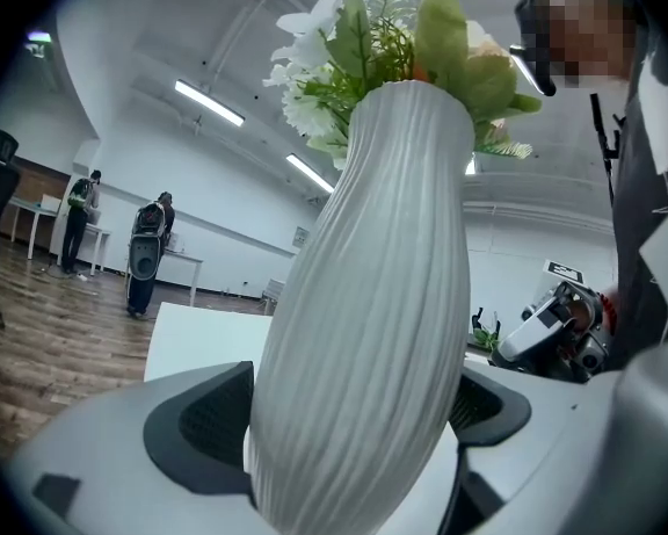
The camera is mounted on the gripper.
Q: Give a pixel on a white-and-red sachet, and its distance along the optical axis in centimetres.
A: Not visible
Q: is there a white ribbed vase here
(yes/no)
A: Yes
Q: How far does the spot at pixel (404, 240) sit from the spot at pixel (400, 243)? In centimetres, please.
A: ~0.2 centimetres
